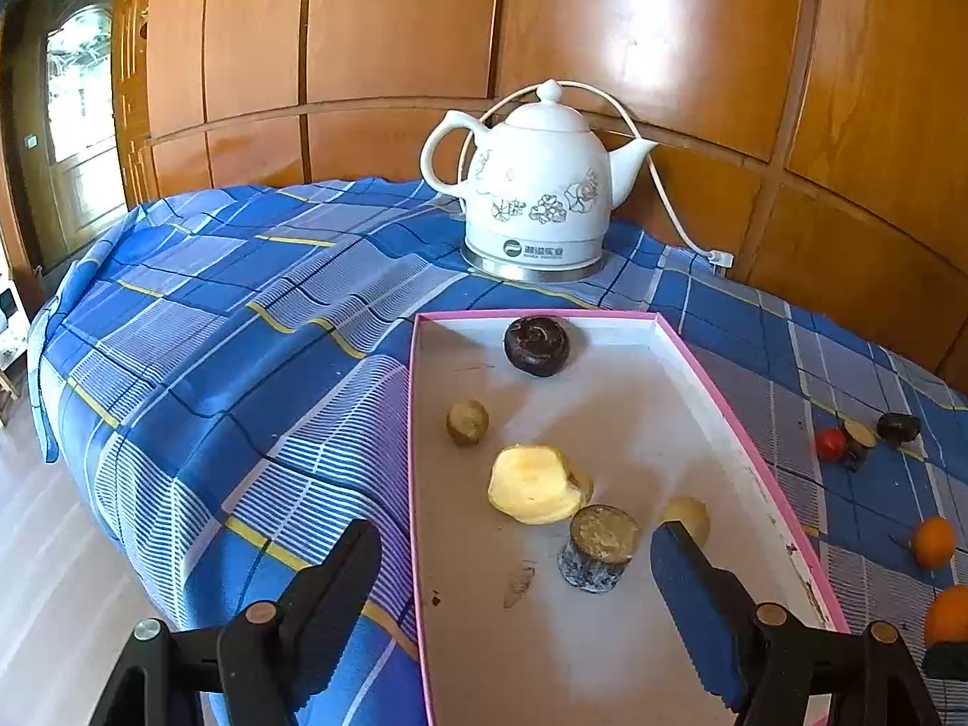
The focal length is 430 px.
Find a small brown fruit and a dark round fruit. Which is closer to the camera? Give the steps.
Small brown fruit: pixel (467, 421), depth ≈ 23.2 cm
Dark round fruit: pixel (537, 346), depth ≈ 28.5 cm
Compare the depths: 23.2 < 28.5
Closer to the camera: small brown fruit
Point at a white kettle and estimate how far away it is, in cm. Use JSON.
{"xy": [539, 199], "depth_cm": 35.2}
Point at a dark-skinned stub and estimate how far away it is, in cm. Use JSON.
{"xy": [599, 547], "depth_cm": 17.5}
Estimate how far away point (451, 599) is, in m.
0.177
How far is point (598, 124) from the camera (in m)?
0.462
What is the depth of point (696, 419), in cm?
27.5
